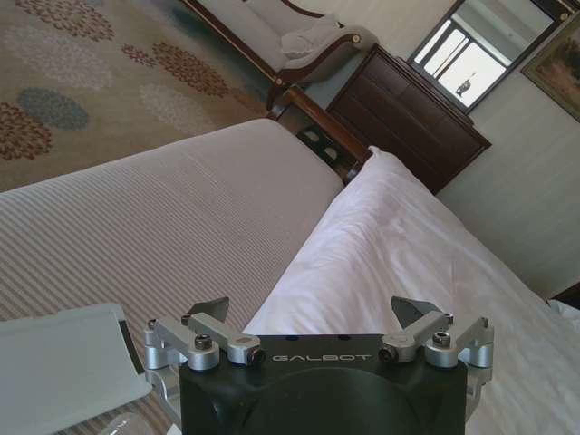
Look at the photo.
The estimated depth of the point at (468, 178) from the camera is three hundred twenty-five centimetres.
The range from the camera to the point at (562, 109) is two hundred eighty-three centimetres.
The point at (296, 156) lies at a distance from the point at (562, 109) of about two hundred sixty-six centimetres.
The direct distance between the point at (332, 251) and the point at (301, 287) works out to fifteen centimetres.
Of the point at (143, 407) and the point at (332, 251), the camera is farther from the point at (332, 251).
